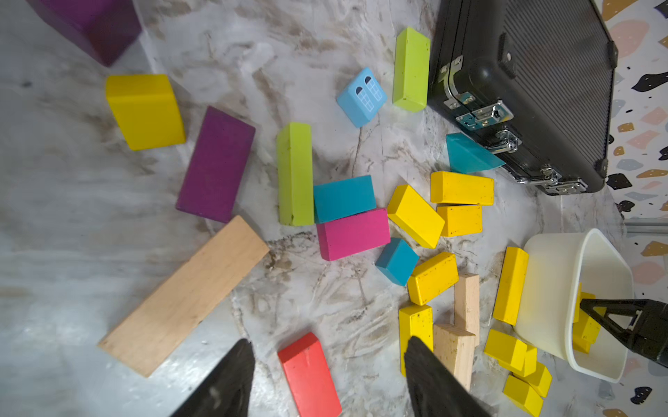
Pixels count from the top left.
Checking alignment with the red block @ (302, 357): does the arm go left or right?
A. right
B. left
B. left

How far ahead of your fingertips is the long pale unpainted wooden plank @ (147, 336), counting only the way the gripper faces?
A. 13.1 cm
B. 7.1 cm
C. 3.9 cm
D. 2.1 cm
D. 2.1 cm

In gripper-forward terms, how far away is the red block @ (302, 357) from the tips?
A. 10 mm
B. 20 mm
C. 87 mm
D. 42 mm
D. 42 mm

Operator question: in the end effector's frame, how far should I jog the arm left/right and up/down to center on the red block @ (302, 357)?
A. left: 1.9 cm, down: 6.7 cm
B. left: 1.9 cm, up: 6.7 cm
A. left: 1.9 cm, down: 6.7 cm

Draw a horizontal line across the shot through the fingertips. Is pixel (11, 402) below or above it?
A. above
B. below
B. below

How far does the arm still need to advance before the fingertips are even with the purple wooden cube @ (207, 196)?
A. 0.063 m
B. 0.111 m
A. 0.063 m

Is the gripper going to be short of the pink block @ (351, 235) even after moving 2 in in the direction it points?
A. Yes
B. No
A. Yes

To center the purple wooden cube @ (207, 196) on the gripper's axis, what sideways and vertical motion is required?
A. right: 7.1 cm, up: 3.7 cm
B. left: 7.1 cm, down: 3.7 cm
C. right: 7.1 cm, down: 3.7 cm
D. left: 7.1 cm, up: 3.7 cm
D. left: 7.1 cm, up: 3.7 cm

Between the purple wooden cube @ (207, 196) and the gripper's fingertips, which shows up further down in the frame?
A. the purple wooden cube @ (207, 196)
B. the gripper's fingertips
B. the gripper's fingertips

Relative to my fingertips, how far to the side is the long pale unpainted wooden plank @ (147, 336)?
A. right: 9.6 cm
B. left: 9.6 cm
B. left: 9.6 cm

